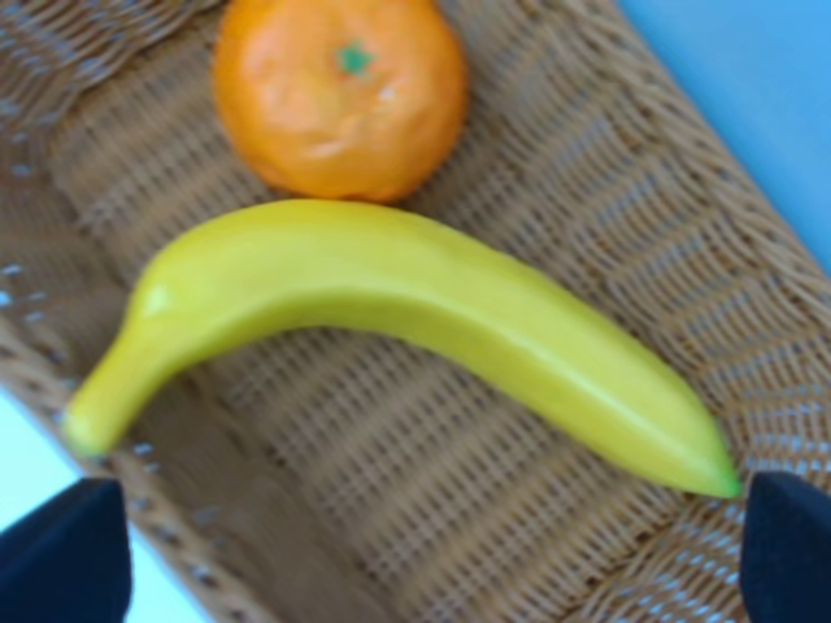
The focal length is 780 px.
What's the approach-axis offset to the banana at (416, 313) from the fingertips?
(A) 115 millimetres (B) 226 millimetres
A
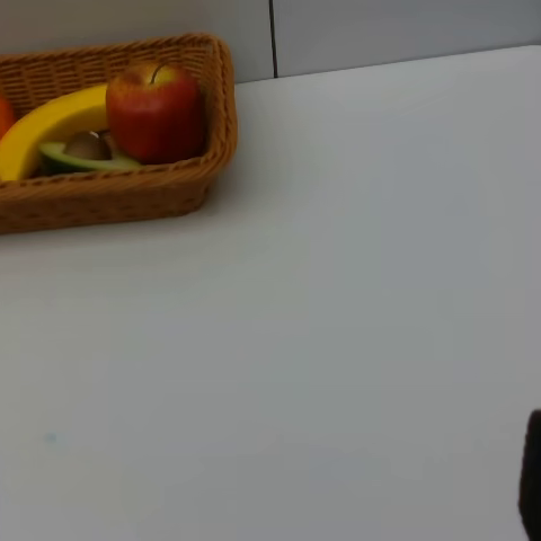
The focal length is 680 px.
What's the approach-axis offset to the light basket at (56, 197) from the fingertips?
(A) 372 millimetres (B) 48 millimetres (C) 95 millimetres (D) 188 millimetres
A
